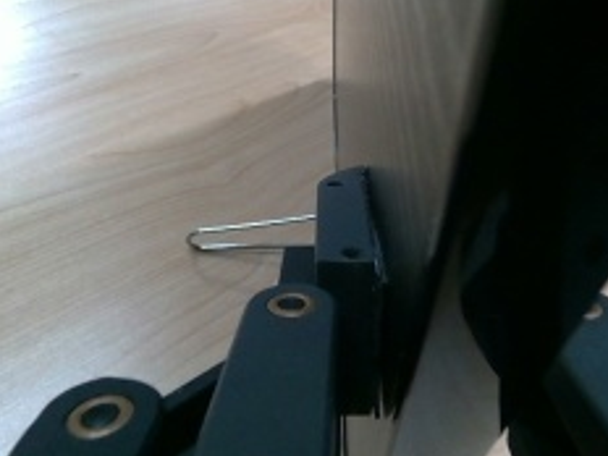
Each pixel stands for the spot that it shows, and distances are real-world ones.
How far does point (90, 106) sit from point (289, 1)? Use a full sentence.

The actual distance between point (289, 1) and point (90, 106) is close to 18.7 centimeters.

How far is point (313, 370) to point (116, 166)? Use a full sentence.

Point (313, 370) and point (116, 166) are 25.3 centimeters apart.

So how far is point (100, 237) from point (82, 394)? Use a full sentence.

distance from point (100, 237) to point (82, 394) is roughly 21.4 centimeters

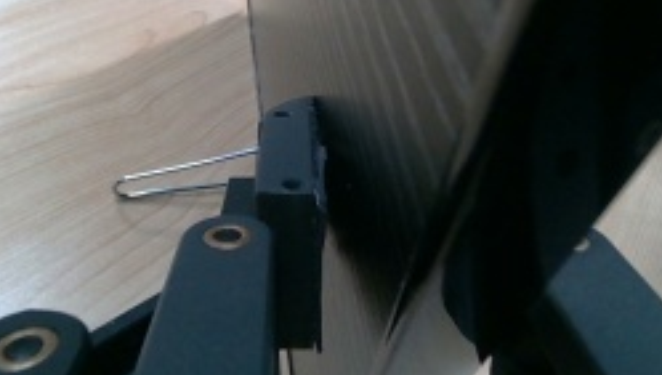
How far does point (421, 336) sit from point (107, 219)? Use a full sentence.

The actual distance between point (107, 219) and point (421, 336) is close to 20.9 centimeters.

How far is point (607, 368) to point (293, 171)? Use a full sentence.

Point (607, 368) and point (293, 171) are 4.9 centimeters apart.

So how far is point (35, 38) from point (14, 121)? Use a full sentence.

distance from point (35, 38) to point (14, 121) is roughly 5.9 centimeters

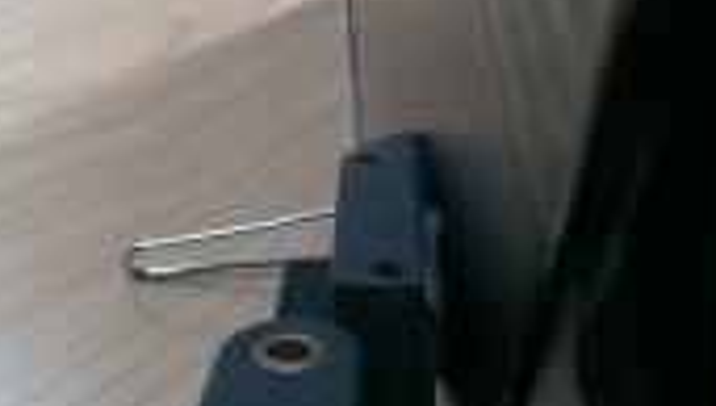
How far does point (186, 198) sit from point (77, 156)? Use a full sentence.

The actual distance between point (77, 156) and point (186, 198) is close to 3.7 centimeters.

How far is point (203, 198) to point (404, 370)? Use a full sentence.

Point (203, 198) and point (404, 370) are 22.0 centimeters apart.

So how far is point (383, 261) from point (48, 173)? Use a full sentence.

distance from point (383, 261) to point (48, 173) is roughly 22.2 centimeters

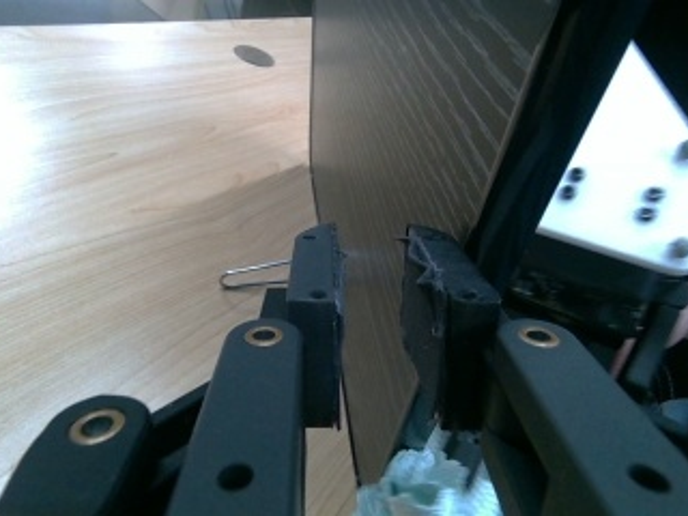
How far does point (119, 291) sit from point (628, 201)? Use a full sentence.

The actual distance between point (628, 201) and point (119, 291) is close to 24.7 centimeters.

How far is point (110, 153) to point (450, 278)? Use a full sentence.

Point (110, 153) and point (450, 278) are 32.7 centimeters apart.

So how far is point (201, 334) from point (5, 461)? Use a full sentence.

distance from point (201, 334) to point (5, 461) is roughly 10.5 centimeters

